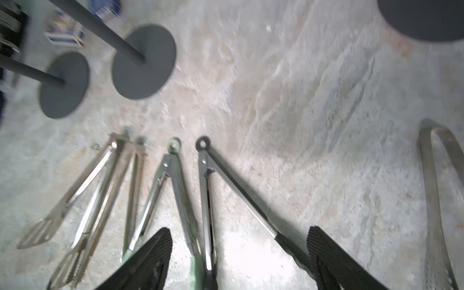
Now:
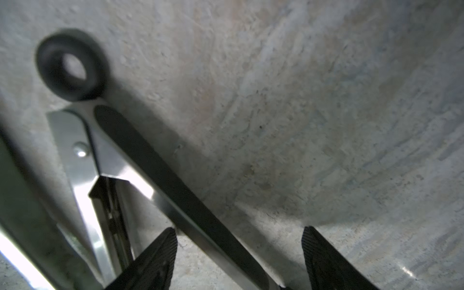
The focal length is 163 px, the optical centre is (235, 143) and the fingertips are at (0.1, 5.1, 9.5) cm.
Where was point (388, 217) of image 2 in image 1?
[323, 184]
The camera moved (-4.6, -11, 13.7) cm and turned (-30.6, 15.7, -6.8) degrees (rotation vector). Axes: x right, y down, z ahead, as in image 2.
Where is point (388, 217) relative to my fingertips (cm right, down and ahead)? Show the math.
Same point in image 1: (323, 184)
Lens distortion: small
With the camera's turn undone = (323, 184) rotated by (30.6, -15.7, 6.8) degrees = (271, 102)
Shift in x = 271 - 388 = -117 px
Pixels from centre = 271 - 235 = 36 px
Depth = (focal length * move right - pixels from centre * move ahead) / shift = (163 * (-4.6) - 36 * 13.7) / (-117) = (-749.8 - 493.2) / (-117) = -1243 / (-117) = 10.6 cm
Right of the camera ~ 10.0 cm
Down from the camera ~ 4.5 cm
From the fingertips = (right, down, depth) - fingertips = (10.0, 4.5, 10.6) - (0.1, 5.1, 9.5) = (9.9, -0.6, 1.1) cm
Between the fingers? no
